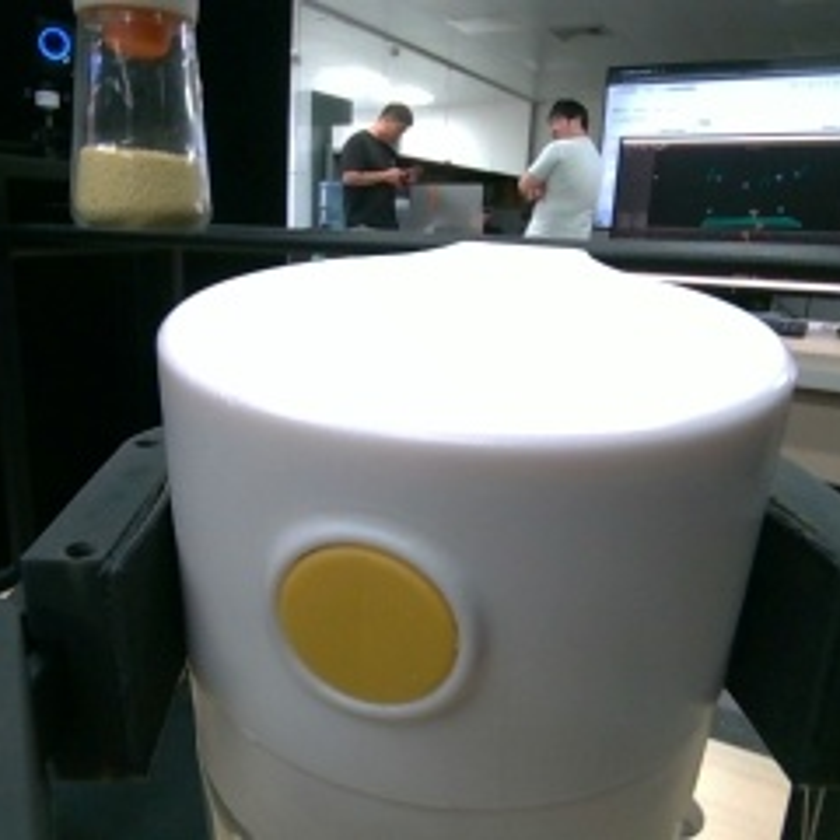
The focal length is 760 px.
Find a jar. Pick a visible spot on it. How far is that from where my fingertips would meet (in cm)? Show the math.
Where the fingertips would meet: at (426, 464), depth ~ 11.2 cm
Jar: at (138, 166), depth ~ 33.1 cm
Forward = object depth - fingertip depth = 33.1 - 11.2 = 21.9 cm
Right of the fingertips ~ -10.8 cm
Down from the fingertips ~ -11.7 cm
Total distance = sqrt(forward**2 + right**2 + down**2) = sqrt(21.9**2 + (-10.8)**2 + (-11.7)**2) = 27.1 cm
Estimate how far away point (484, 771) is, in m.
0.060
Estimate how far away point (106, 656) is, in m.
0.069
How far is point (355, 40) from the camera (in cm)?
470.8
